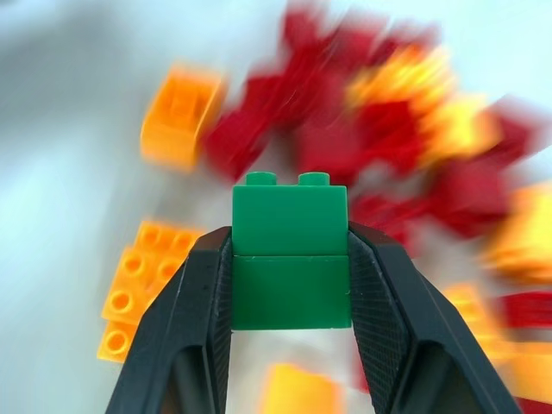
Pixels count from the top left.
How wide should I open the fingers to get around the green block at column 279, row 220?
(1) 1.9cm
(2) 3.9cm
(1)

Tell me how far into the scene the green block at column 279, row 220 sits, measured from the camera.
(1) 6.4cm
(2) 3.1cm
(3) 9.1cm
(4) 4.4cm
(3)

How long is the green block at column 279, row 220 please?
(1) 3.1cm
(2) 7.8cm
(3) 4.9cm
(1)

